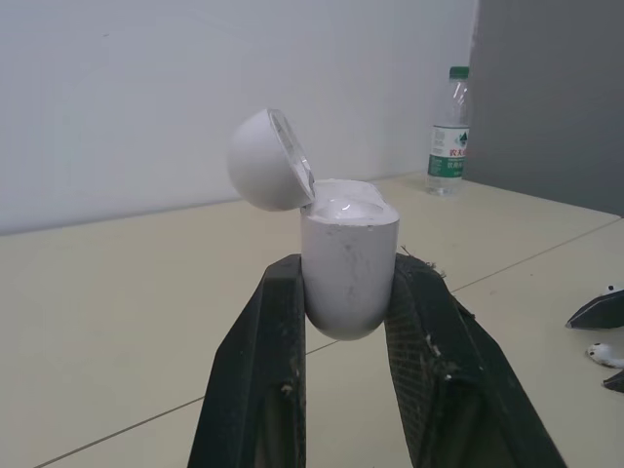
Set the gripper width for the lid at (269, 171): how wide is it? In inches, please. Around 0.6 in across.
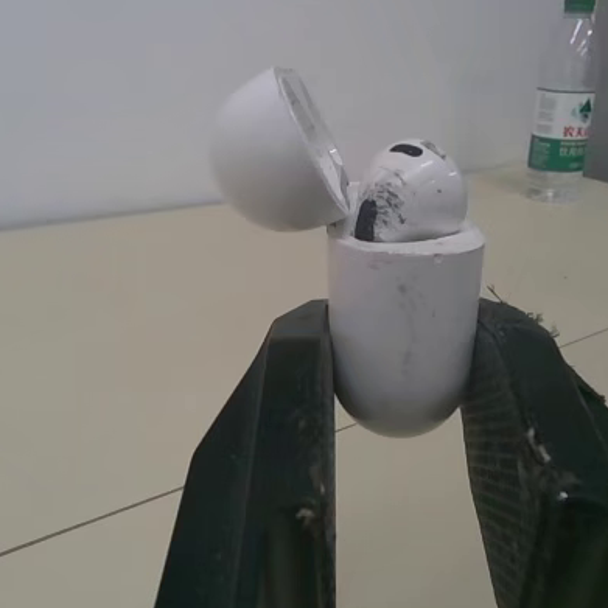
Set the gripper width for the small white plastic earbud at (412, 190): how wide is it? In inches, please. Around 0.5 in across.
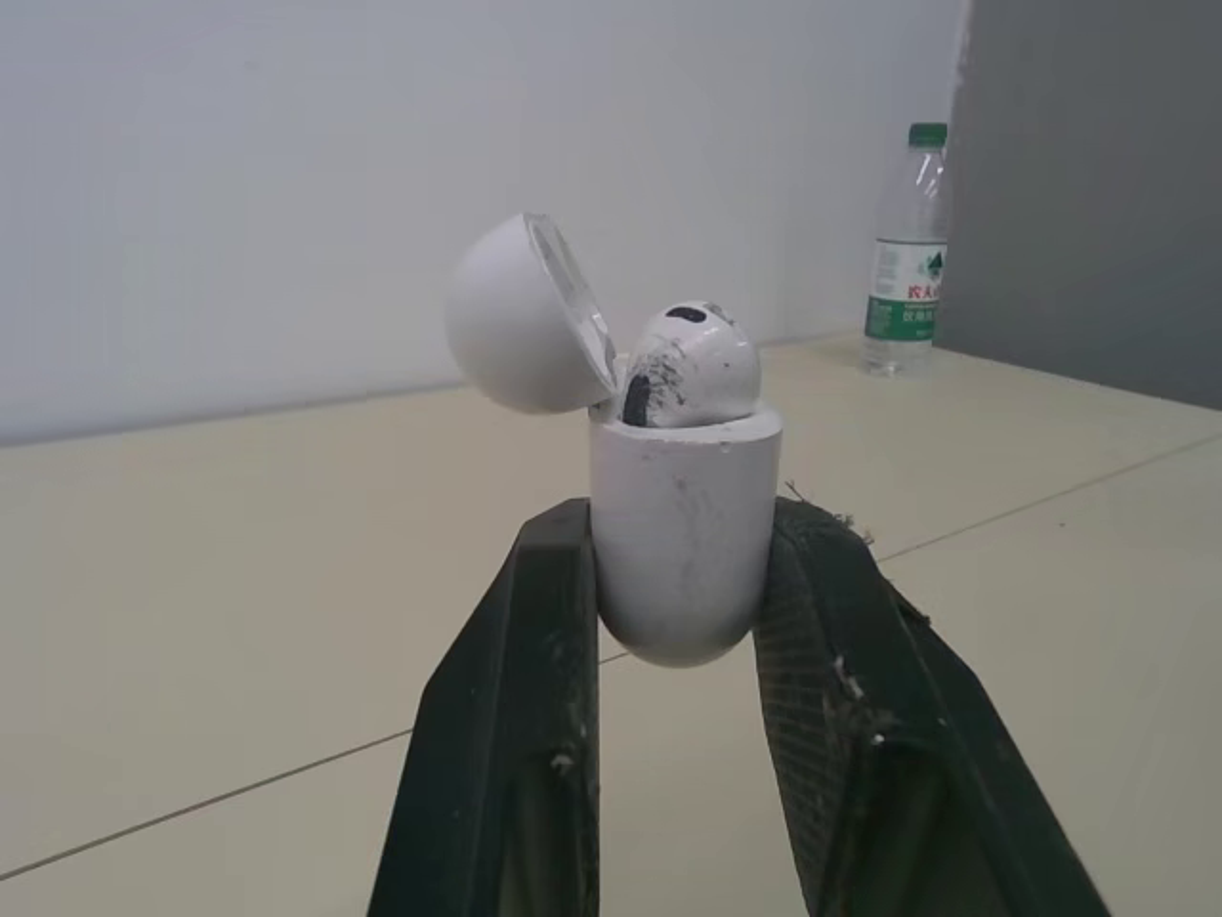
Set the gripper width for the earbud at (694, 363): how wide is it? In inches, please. Around 0.5 in across.
